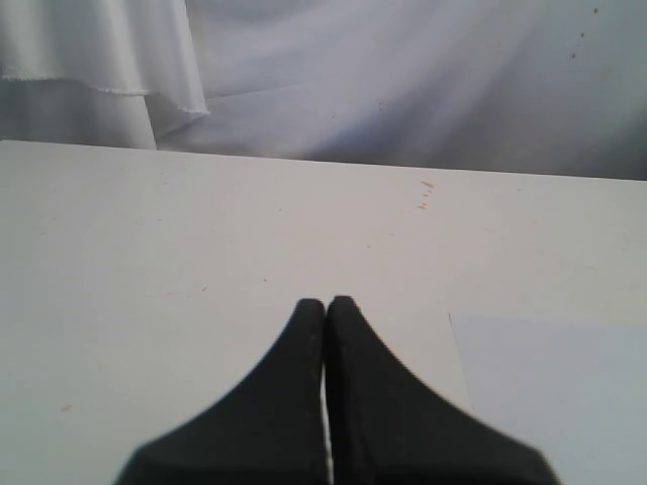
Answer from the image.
Prompt: What's the depth to pixel <641, 389>? Report lengths in cm.
Response: about 36.0 cm

Prompt: What's the depth to pixel <493, 238>? Report lengths in cm.
Response: about 53.7 cm

Prompt: What's the depth to pixel <183, 100>? Report lengths in cm.
Response: about 77.2 cm

Prompt: What's the depth to pixel <530, 266>? Report lengths in cm.
Response: about 49.3 cm

